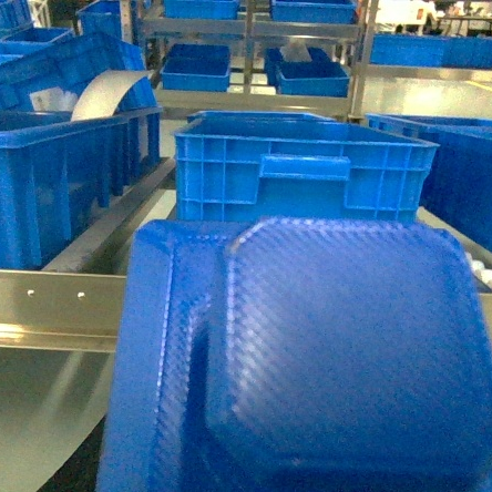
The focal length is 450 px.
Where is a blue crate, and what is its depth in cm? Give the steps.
Location: (249, 166)
Edges: (177, 166), (429, 167)
Span in pixels = sqrt((429 - 177)**2 + (167 - 166)**2) = 252 px
True span ~ 29.7 cm
Depth = focal length * true span / span in pixels = 450 * 29.7 / 252 = 53.0 cm
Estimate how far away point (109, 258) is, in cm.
59.8
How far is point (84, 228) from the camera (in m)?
0.686
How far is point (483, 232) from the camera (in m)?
0.696
